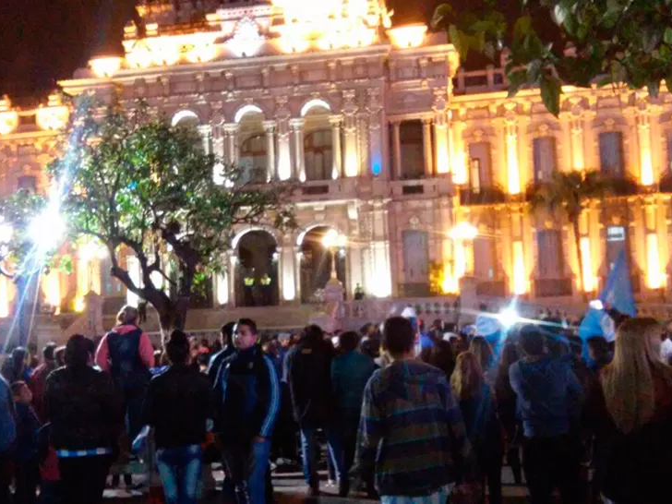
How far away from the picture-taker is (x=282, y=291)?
36.3 m

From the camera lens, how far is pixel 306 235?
122 ft

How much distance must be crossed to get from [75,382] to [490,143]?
34.2m

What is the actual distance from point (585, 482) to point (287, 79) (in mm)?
29670

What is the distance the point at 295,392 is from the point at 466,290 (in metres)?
21.8

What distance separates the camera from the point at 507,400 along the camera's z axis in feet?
31.2

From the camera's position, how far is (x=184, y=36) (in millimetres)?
37833

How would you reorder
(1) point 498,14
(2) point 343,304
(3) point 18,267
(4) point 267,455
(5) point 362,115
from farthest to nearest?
(5) point 362,115 → (2) point 343,304 → (3) point 18,267 → (4) point 267,455 → (1) point 498,14

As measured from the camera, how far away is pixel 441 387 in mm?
5696

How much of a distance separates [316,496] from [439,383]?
5.37 m

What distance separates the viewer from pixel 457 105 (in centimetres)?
4013

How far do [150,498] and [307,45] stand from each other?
2916 cm

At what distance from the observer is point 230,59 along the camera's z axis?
3692cm

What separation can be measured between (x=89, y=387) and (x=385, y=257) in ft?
93.0

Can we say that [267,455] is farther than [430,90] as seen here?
No

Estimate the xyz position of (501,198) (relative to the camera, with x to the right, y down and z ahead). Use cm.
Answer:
(683, -219, 3946)

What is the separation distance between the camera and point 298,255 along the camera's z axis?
119 feet

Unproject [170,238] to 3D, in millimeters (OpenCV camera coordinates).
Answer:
(-3421, -276, 19677)

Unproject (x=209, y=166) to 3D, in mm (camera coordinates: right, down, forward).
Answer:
(-3200, -2153, 24040)

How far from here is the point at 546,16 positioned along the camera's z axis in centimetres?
4406

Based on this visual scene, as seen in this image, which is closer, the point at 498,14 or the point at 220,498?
the point at 498,14

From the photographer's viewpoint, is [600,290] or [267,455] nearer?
[267,455]

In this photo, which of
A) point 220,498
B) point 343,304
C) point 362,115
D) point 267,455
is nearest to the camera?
point 267,455
